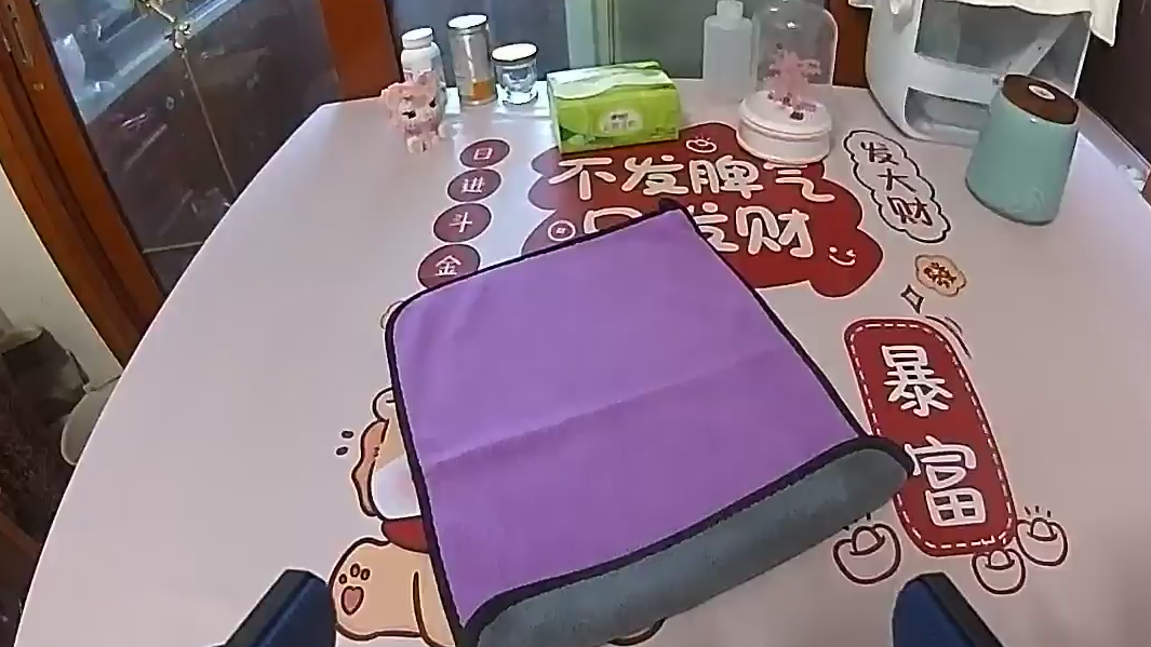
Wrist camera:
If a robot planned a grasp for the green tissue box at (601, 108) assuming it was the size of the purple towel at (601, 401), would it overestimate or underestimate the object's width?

overestimate

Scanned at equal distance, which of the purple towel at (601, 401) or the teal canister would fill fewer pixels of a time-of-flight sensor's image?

the teal canister

